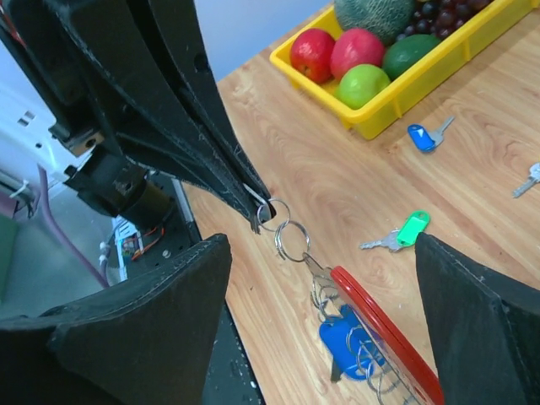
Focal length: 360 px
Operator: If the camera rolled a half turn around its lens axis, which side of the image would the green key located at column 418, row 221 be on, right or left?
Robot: Left.
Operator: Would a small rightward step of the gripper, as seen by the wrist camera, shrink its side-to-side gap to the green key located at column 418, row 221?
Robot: Yes.
